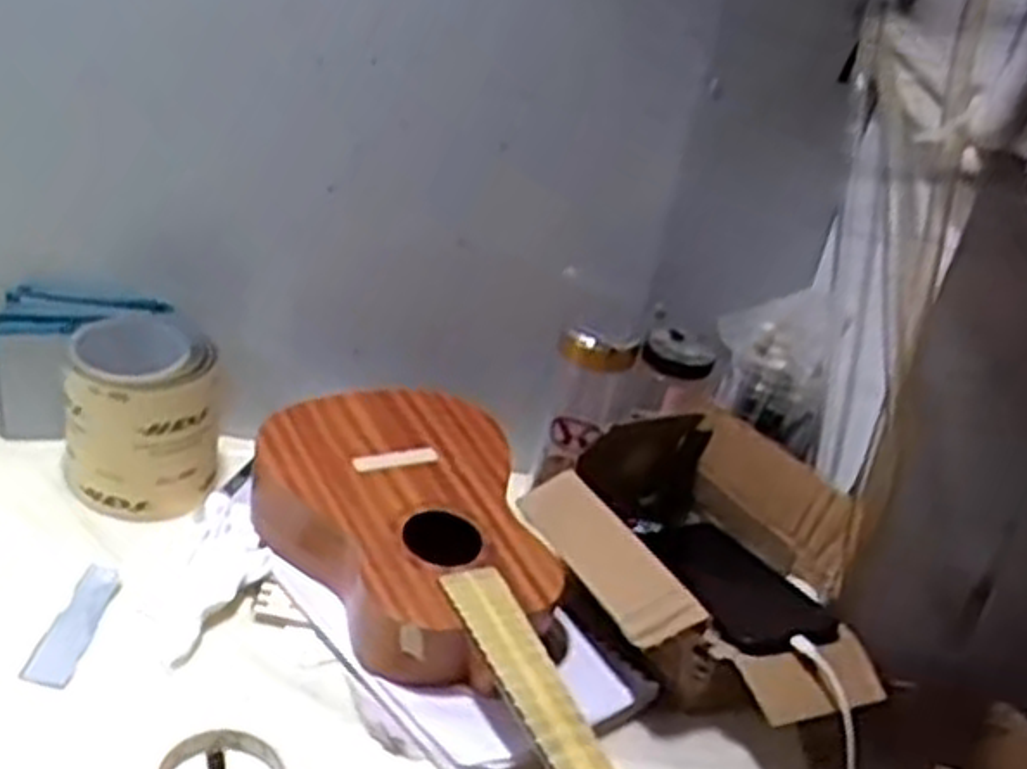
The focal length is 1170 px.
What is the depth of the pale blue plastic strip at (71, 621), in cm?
86.4
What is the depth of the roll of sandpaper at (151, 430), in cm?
96.8
